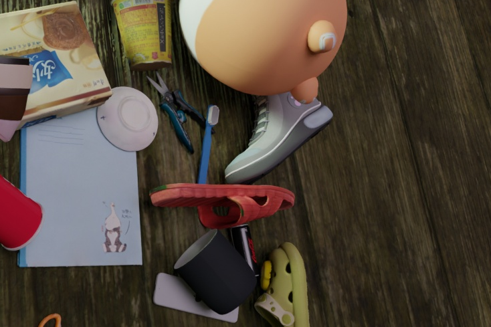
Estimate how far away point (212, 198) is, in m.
0.900
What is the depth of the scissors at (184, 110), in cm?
99.8
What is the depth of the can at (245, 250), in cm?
96.6
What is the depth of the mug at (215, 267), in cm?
90.4
